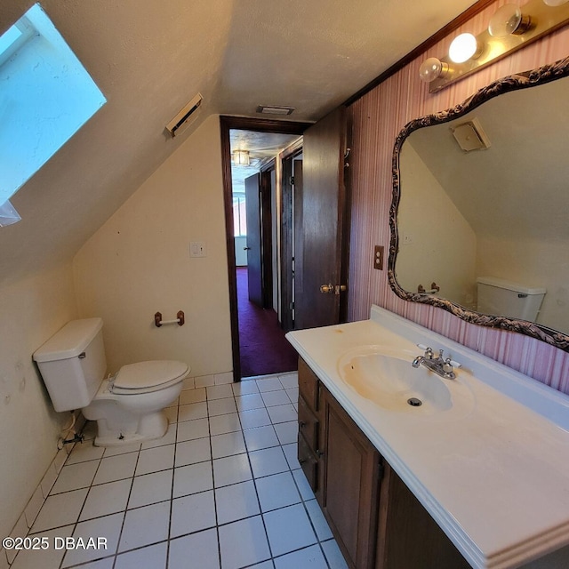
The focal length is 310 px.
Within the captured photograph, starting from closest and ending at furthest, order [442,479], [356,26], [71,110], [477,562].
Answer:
1. [477,562]
2. [442,479]
3. [71,110]
4. [356,26]

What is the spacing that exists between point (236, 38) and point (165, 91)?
0.36 m

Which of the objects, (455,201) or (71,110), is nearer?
(71,110)

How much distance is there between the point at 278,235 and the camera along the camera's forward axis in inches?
151

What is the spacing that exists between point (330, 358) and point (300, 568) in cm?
81

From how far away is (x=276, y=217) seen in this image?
3910 millimetres

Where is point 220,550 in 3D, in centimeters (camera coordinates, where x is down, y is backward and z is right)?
(109, -128, -26)

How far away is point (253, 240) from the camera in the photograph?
4641mm

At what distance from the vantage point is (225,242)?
2.36 m

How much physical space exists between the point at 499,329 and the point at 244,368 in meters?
2.16

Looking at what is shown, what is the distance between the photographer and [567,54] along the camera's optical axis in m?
0.85

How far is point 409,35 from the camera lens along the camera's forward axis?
49.2 inches

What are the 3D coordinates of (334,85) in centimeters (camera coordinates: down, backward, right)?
(-108, -170, 27)

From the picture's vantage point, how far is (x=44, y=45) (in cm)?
68

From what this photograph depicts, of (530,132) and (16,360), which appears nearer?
(530,132)

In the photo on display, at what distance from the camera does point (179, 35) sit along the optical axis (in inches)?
36.6

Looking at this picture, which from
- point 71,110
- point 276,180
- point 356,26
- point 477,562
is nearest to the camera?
point 477,562

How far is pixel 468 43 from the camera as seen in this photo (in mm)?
1055

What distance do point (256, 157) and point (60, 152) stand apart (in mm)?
3426

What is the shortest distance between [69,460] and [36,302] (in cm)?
91

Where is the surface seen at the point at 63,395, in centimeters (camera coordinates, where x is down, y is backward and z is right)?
(58, -163, -115)

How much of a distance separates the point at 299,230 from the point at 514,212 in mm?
2210

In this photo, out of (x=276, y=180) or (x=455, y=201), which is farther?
(x=276, y=180)
